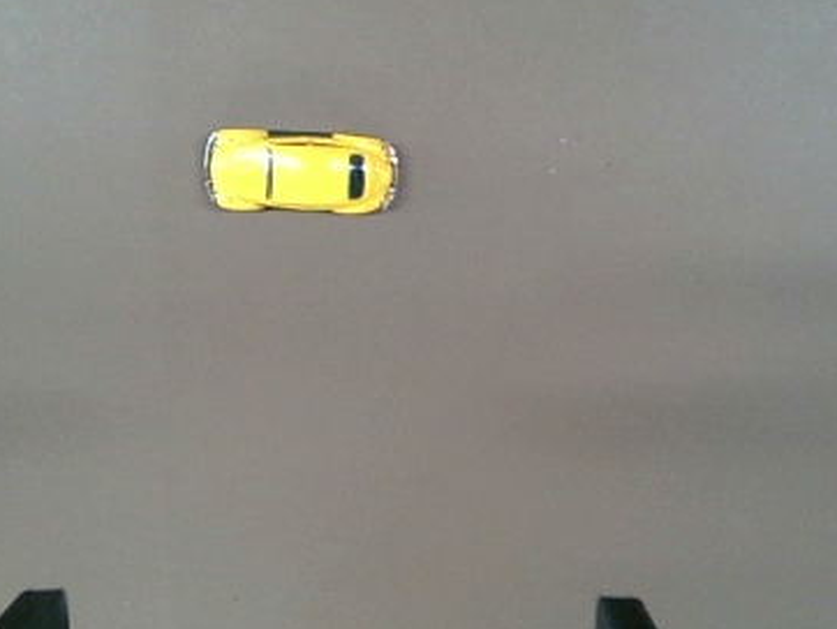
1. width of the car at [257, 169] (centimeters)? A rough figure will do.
~4 centimeters.
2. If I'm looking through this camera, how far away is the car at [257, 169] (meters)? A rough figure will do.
~0.51 meters.
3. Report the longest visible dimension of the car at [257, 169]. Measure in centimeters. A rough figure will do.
~11 centimeters.
